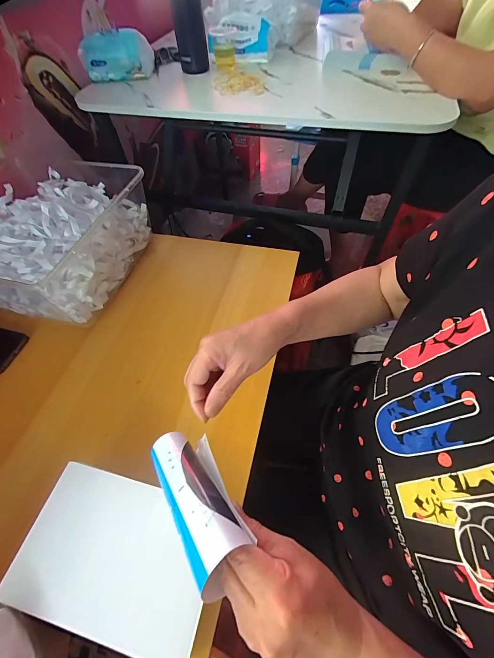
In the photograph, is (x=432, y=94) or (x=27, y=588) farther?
(x=432, y=94)

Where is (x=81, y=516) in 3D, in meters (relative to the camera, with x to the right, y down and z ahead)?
(-0.181, 0.204, 0.301)

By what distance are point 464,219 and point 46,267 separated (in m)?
0.53

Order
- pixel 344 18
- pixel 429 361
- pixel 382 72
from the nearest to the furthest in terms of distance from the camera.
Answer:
pixel 429 361
pixel 382 72
pixel 344 18

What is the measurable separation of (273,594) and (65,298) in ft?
1.51

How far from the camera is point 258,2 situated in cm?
67.3

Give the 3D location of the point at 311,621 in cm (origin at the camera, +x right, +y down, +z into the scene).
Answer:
(4.1, 18.7, 17.7)

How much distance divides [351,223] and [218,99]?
1.368ft

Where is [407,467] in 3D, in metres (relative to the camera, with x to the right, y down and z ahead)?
(0.130, 0.112, 0.224)

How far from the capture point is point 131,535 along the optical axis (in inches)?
11.96

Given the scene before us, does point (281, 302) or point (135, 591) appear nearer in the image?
point (135, 591)

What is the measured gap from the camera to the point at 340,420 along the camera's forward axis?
391mm

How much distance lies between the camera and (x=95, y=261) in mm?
453

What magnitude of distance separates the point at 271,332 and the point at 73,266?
347 millimetres

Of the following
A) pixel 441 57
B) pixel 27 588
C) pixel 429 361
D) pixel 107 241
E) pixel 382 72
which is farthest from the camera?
pixel 382 72

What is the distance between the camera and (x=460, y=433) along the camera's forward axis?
0.19 meters

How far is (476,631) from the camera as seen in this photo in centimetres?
16.6

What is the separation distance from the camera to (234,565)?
0.625 ft

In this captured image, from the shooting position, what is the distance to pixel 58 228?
439mm

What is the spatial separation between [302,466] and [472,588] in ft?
1.18

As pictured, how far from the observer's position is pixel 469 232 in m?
0.21

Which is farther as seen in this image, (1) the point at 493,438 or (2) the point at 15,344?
(2) the point at 15,344

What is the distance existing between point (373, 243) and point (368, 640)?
74.1 cm
